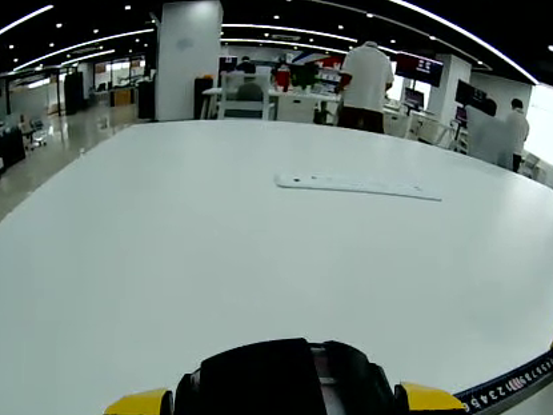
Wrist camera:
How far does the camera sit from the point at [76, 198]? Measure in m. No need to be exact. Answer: 0.36 metres
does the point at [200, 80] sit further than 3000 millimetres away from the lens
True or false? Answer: True
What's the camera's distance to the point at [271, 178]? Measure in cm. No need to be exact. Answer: 42 centimetres
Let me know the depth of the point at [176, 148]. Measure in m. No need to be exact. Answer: 0.56 metres
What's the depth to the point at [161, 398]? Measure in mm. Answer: 79 millimetres
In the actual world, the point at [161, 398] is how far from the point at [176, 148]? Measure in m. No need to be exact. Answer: 0.54 metres
